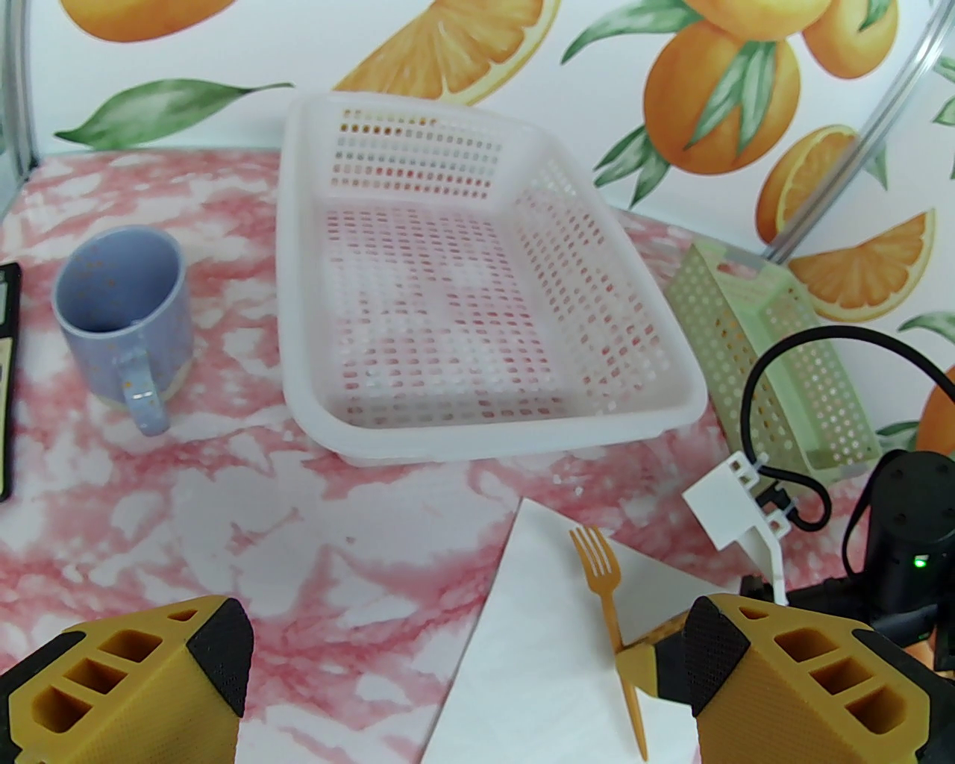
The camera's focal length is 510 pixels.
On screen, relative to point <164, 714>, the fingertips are higher.
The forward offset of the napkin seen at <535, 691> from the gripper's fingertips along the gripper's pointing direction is 8.8 cm.
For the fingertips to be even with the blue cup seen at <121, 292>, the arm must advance 22.2 cm.
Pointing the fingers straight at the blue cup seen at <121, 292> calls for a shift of 21.9 cm to the left and 1.2 cm up.
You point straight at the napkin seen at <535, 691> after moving 5.2 cm to the right and 20.7 cm down.
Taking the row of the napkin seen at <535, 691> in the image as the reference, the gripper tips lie above it.
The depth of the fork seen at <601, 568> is 32.4 cm.
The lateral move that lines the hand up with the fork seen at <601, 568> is 10.7 cm to the right.
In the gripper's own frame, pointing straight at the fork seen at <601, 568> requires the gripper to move down.
